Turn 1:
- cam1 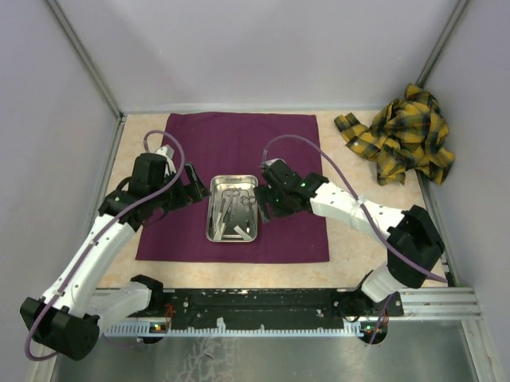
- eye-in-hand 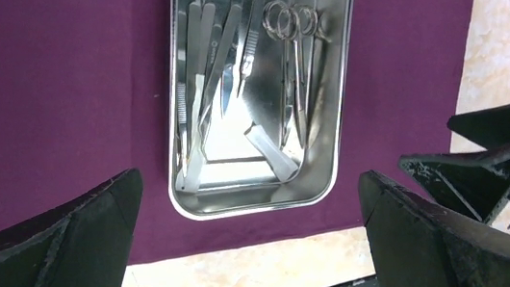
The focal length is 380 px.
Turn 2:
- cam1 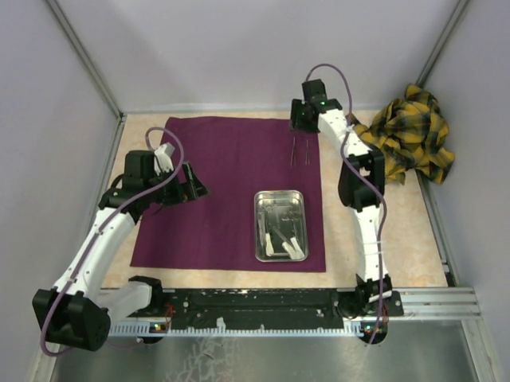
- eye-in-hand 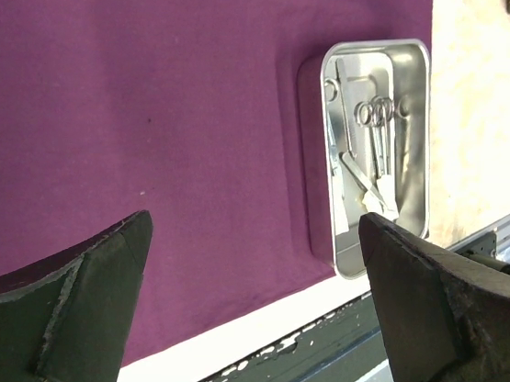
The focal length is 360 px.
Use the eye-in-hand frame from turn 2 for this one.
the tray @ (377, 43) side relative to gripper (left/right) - right
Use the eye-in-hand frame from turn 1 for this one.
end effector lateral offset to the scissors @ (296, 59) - 43 mm right
